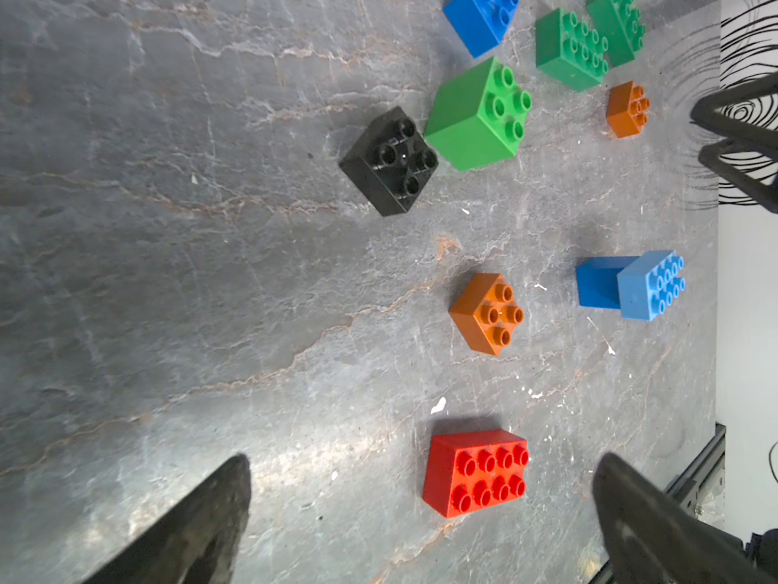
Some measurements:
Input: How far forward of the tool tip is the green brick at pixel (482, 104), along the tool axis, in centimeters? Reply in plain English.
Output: The fingertips would come level with the green brick at pixel (482, 104) after a forward move of 11.3 centimetres.
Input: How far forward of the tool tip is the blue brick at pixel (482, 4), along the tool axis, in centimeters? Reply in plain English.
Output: The fingertips would come level with the blue brick at pixel (482, 4) after a forward move of 16.6 centimetres.
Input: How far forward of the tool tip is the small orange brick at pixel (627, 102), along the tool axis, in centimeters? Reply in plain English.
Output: The fingertips would come level with the small orange brick at pixel (627, 102) after a forward move of 28.3 centimetres.
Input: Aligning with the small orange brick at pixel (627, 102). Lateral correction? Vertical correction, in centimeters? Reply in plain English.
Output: Lining up the fingers on the small orange brick at pixel (627, 102) means moving them 18.5 centimetres right and 6.7 centimetres up.
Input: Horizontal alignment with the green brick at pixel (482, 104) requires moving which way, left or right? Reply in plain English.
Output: Relative to my fingers, the green brick at pixel (482, 104) is on my right.
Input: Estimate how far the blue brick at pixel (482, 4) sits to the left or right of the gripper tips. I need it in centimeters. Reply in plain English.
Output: Lining my fingers up with the blue brick at pixel (482, 4) takes a sideways move of 3.3 centimetres right.
